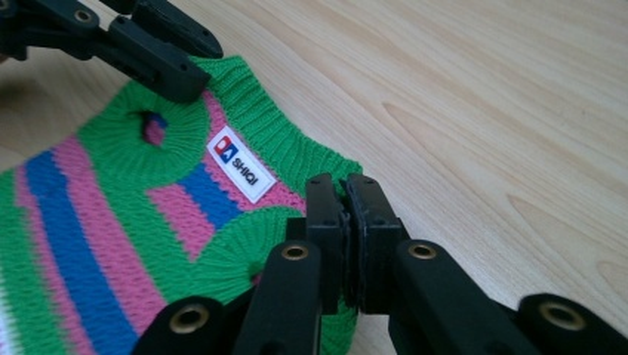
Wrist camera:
**Question:** Where along the depth axis is the knit at (265, 234), counting from the camera, in centimeters?
**Answer:** 11.4

**Question:** Check if the spot at pixel (256, 83) is closer to camera than the spot at pixel (329, 55). (yes/no)
**Answer:** yes

**Question:** Order the spot at pixel (599, 253) and the spot at pixel (616, 127) by distance to the camera: which is closest?
**Answer:** spot at pixel (599, 253)

**Question:** How far apart, point to point, are the spot at pixel (74, 209) and the knit at (265, 234), in centimeters?
**Answer:** 8.6

**Question:** Tell me which of the spot at pixel (74, 209) and the spot at pixel (328, 253) sits nearer to the lens.
**Answer:** spot at pixel (328, 253)

